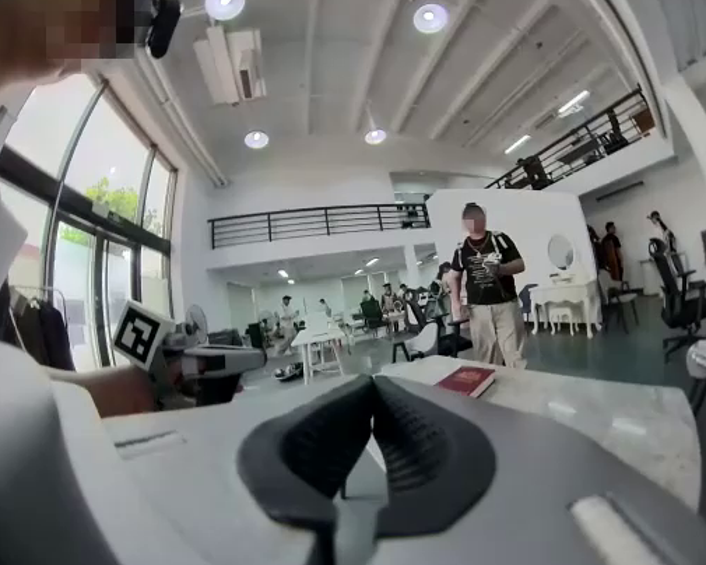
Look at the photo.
What's the 3D distance the surface at (520, 126) to the surface at (490, 93)?
A. 1.25 m
B. 2.34 m
B.

Tell me the distance from the viewpoint to the surface at (550, 148).
A. 3.26 m
B. 5.72 m
A.

which one is more distant the surface at (306, 122) or the surface at (379, 158)
A. the surface at (306, 122)
B. the surface at (379, 158)
B.

I need to know which is nearer the camera, the surface at (490, 93) or the surface at (520, 126).
A. the surface at (490, 93)
B. the surface at (520, 126)
A.

Is the surface at (555, 218) in excess of 1 m from the lens?
A. Yes
B. No
A.

Quick one: depth of the surface at (566, 234)?
A. 3.61 m
B. 2.39 m
B.

What's the length of the vector from the surface at (306, 122) to the surface at (555, 218)?
A. 13.76 m
B. 6.54 m
C. 28.94 m
D. 3.11 m
B.

